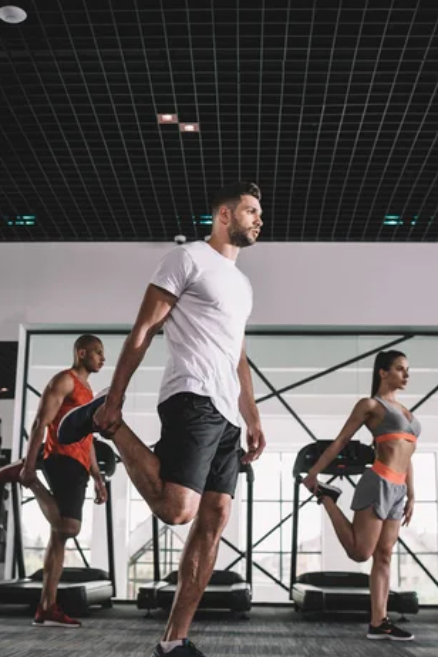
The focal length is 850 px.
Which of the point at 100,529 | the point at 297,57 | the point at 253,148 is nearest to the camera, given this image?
the point at 297,57

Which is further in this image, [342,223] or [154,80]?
[342,223]

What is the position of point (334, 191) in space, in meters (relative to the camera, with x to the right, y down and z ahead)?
(0.89, -1.06, 6.58)

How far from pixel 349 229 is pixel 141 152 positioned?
7.30 feet

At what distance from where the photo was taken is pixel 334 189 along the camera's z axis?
21.5 feet

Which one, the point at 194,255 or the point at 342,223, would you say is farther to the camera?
the point at 342,223

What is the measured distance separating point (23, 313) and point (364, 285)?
2.97 meters

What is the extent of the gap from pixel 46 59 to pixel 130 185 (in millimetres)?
1832

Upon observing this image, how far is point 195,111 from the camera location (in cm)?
535

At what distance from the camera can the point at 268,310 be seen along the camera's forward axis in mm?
7349

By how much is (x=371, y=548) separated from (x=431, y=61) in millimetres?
2632

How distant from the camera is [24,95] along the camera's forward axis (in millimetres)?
5133

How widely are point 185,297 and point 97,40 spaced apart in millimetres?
2338

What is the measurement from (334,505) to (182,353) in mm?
1814

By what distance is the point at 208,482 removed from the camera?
2721 millimetres

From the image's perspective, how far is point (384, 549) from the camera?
13.5 ft

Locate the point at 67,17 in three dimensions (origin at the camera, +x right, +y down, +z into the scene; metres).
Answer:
(-0.78, -1.60, 4.35)

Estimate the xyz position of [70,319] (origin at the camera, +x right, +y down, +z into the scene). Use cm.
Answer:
(-129, -8, 735)

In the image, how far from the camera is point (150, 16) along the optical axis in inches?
170

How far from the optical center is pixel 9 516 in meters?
6.97

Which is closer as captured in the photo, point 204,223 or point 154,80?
point 154,80

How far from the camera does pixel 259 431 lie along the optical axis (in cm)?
297

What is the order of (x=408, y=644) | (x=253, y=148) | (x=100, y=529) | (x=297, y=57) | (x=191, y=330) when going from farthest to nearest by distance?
(x=100, y=529), (x=253, y=148), (x=297, y=57), (x=408, y=644), (x=191, y=330)
